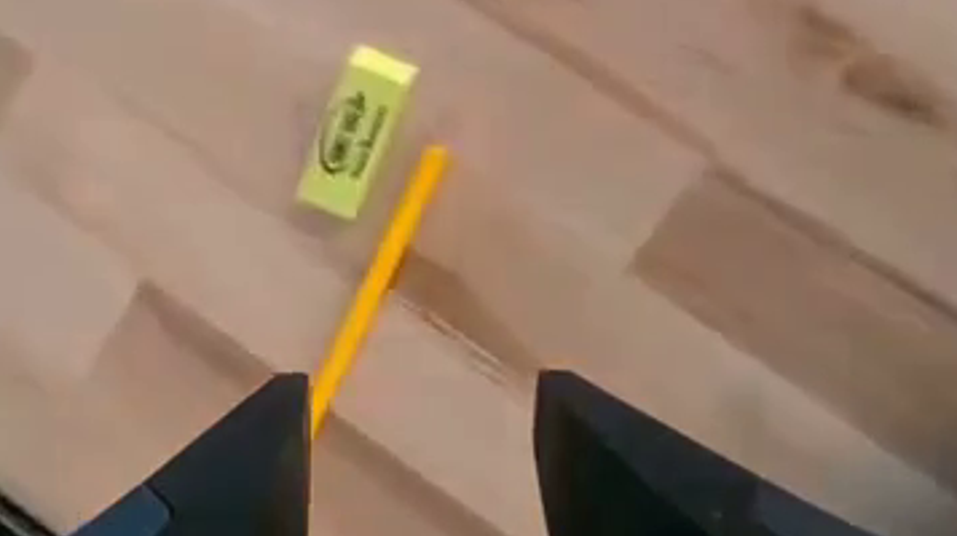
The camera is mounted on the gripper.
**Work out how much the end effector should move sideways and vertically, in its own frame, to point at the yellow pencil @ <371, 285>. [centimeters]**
You'd move 0.5 centimeters left and 4.4 centimeters down.

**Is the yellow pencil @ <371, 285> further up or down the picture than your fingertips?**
The yellow pencil @ <371, 285> is further up in the picture.

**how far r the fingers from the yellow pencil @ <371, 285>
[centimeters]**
15.4 centimeters in a straight line.

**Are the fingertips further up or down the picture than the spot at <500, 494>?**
In the picture, the fingertips appear further up.

